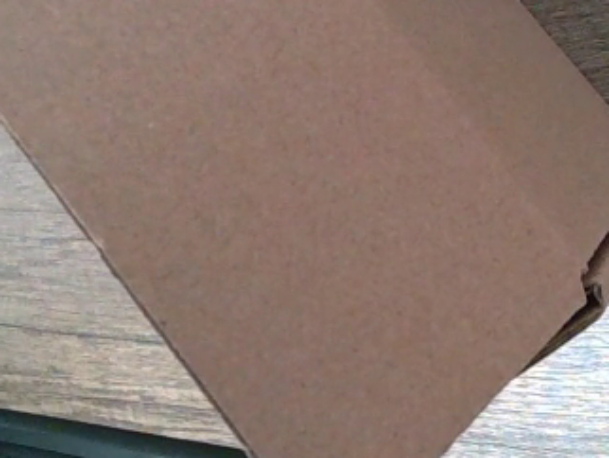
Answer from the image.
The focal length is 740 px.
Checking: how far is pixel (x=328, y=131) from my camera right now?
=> Its depth is about 9.0 cm.
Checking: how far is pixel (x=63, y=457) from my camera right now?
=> Its depth is about 34.2 cm.
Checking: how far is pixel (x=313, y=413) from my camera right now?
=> Its depth is about 7.7 cm.
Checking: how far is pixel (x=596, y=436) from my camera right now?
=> Its depth is about 19.6 cm.
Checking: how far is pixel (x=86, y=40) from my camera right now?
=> Its depth is about 8.4 cm.
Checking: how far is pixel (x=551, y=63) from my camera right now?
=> Its depth is about 15.9 cm.
